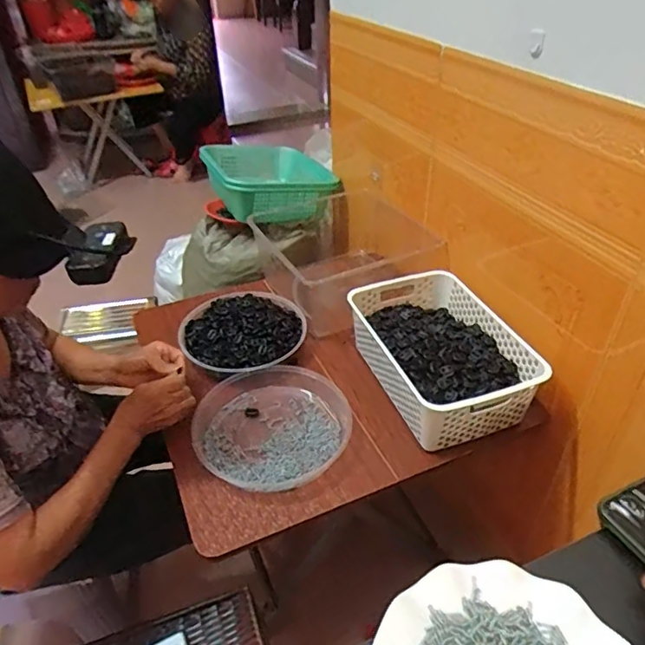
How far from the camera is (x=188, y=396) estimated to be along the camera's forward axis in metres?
0.82

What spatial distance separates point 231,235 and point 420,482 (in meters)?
0.77

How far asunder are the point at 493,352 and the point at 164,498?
62.6 centimetres

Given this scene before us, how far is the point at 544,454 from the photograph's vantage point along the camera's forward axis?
1.10 m

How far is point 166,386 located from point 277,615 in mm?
554

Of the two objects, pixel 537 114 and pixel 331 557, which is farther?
pixel 331 557

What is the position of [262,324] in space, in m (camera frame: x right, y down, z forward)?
(-0.107, 0.004, 0.951)

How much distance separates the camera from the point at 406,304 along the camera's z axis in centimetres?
96.4

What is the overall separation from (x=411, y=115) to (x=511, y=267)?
1.165ft

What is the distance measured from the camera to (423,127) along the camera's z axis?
3.338ft

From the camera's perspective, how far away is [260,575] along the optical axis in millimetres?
1227

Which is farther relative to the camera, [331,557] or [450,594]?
[331,557]

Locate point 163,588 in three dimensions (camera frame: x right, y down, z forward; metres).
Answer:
(-0.353, 0.589, 1.187)

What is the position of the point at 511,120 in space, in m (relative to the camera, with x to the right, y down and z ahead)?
(0.276, -0.294, 0.781)

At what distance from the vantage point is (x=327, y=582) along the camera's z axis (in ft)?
3.42

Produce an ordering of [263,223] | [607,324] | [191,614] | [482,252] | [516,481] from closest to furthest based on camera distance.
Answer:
[607,324]
[191,614]
[482,252]
[516,481]
[263,223]

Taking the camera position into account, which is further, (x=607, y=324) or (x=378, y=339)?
(x=378, y=339)

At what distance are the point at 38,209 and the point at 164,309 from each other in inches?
16.73

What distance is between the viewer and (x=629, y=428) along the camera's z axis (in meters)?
0.71

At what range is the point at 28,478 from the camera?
73.2cm

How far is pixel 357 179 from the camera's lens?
1.46 meters

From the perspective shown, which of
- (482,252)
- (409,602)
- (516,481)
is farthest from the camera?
(516,481)

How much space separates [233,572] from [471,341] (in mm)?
799
